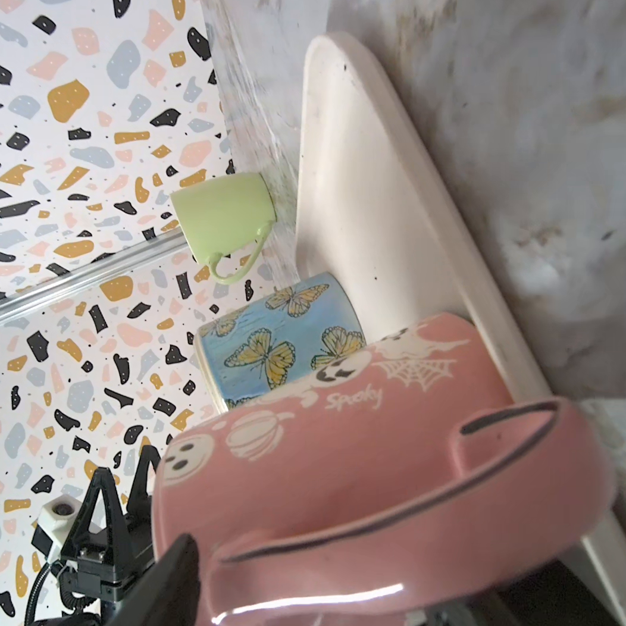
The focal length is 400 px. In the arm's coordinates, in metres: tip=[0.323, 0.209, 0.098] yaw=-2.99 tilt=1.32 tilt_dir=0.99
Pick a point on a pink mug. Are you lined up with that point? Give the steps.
Pink mug: at (309, 493)
Going straight down, the gripper lands at: (599, 414)
Gap right in the picture: about -0.011 m
Gap up in the picture: about 0.000 m
Picture right, in the arm's axes = (cos(yaw), sin(yaw)) = (cos(-2.99), sin(-2.99)) = (-0.989, -0.151)
Picture up, in the arm's axes = (-sin(yaw), cos(yaw)) = (0.151, -0.989)
Move = gap right * picture right + gap up * picture up = -0.011 * (-0.989, -0.151) + 0.000 * (0.151, -0.989) = (0.011, 0.002) m
New position = tip + move = (0.323, 0.209) + (0.011, 0.002) = (0.334, 0.211) m
Distance to move = sqrt(0.011^2 + 0.002^2) = 0.011 m
Lined up (within 0.02 m)? 0.011 < 0.02, so yes
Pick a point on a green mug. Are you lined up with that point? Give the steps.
Green mug: at (225, 213)
Going straight down, the gripper lands at: (599, 414)
Gap right in the picture: about -0.274 m
Gap up in the picture: about -0.282 m (measured parallel to the ground, though from here the point appears above the landing spot)
Picture right, in the arm's axes = (cos(yaw), sin(yaw)) = (cos(-2.99), sin(-2.99)) = (-0.989, -0.151)
Picture up, in the arm's axes = (-sin(yaw), cos(yaw)) = (0.151, -0.989)
Move = gap right * picture right + gap up * picture up = -0.274 * (-0.989, -0.151) + (-0.282) * (0.151, -0.989) = (0.228, 0.320) m
New position = tip + move = (0.323, 0.209) + (0.228, 0.320) = (0.551, 0.529) m
Distance to move = sqrt(0.228^2 + 0.320^2) = 0.393 m
Lined up (within 0.02 m)? 0.393 >= 0.02, so no
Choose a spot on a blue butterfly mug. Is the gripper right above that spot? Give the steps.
Blue butterfly mug: at (265, 344)
Going straight down, the gripper lands at: (599, 414)
Gap right in the picture: about -0.094 m
Gap up in the picture: about -0.165 m (measured parallel to the ground, though from here the point appears above the landing spot)
Picture right, in the arm's axes = (cos(yaw), sin(yaw)) = (cos(-2.99), sin(-2.99)) = (-0.989, -0.151)
Picture up, in the arm's axes = (-sin(yaw), cos(yaw)) = (0.151, -0.989)
Move = gap right * picture right + gap up * picture up = -0.094 * (-0.989, -0.151) + (-0.165) * (0.151, -0.989) = (0.068, 0.177) m
New position = tip + move = (0.323, 0.209) + (0.068, 0.177) = (0.391, 0.386) m
Distance to move = sqrt(0.068^2 + 0.177^2) = 0.190 m
Lined up (within 0.02 m)? 0.190 >= 0.02, so no
